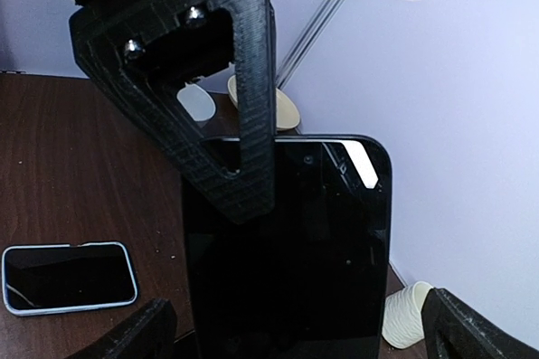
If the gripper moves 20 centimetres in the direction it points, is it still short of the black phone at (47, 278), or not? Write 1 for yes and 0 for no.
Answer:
0
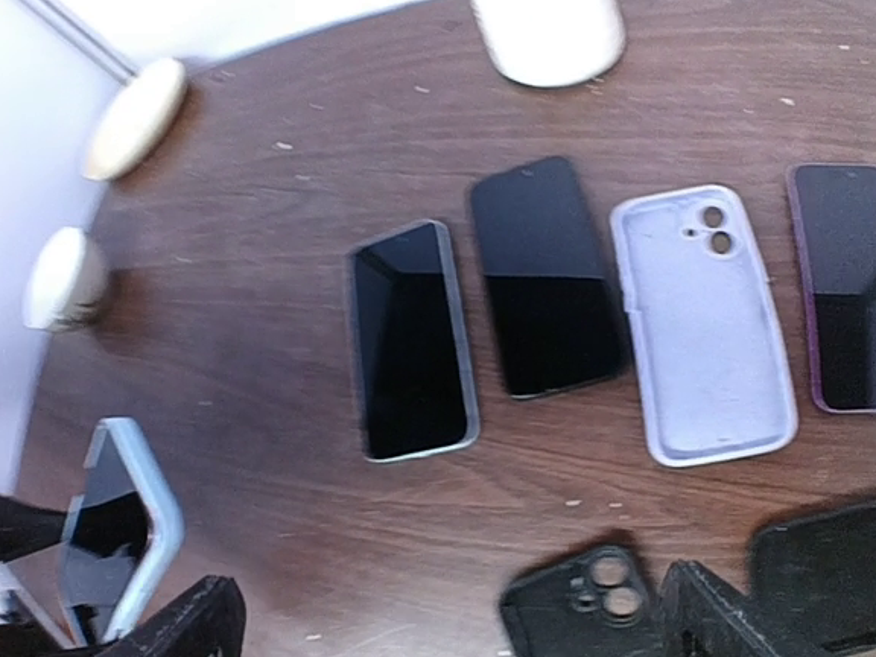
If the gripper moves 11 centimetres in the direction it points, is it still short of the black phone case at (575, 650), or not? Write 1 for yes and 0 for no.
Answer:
0
